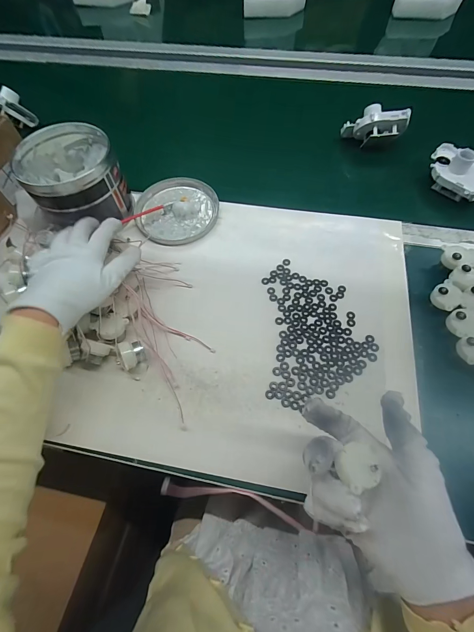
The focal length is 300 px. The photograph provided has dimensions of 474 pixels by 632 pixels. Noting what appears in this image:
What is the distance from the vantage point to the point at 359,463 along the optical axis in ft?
0.740

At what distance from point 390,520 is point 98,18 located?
54.65 inches

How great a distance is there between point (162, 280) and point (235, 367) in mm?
158

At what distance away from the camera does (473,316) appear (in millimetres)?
346

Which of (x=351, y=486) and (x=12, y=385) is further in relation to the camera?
(x=12, y=385)

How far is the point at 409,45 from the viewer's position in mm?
803

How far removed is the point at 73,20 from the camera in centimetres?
104.8

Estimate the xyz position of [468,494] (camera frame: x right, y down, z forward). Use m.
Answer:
(0.230, 0.178, 0.295)

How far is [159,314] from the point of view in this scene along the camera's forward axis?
0.377m

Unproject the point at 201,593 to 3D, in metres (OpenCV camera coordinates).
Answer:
(-0.032, 0.254, 0.272)

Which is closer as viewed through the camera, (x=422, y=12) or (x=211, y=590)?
(x=211, y=590)

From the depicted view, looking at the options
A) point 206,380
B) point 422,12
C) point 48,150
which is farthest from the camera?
point 422,12

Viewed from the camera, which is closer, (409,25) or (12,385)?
(12,385)

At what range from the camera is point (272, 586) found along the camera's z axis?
0.292 meters

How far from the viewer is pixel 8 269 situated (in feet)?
1.290

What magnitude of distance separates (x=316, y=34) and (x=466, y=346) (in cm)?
117.7

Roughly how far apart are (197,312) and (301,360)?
0.145 meters

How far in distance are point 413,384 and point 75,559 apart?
0.551 meters

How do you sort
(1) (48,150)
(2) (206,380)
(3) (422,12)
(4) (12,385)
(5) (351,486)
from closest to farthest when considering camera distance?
(5) (351,486) → (4) (12,385) → (2) (206,380) → (1) (48,150) → (3) (422,12)

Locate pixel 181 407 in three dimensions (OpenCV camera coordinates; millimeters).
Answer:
(-62, 103, 333)

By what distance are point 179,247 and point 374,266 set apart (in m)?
0.280

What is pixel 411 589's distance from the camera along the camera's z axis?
0.211m

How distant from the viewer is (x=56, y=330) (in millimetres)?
290
